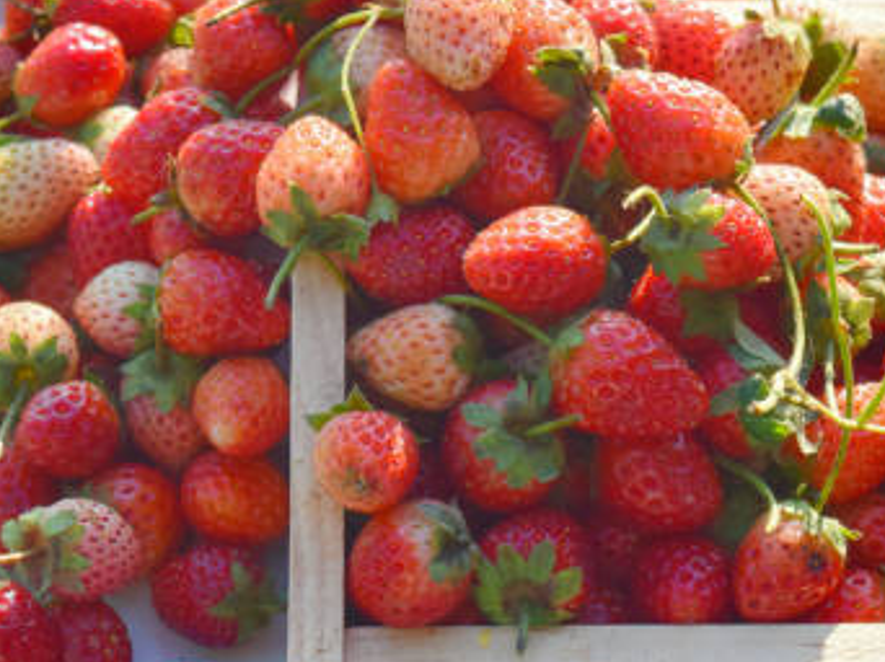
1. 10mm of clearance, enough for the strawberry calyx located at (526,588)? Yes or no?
no
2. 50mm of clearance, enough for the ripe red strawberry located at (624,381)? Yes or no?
yes
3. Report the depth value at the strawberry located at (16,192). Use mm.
Roughly 646mm.
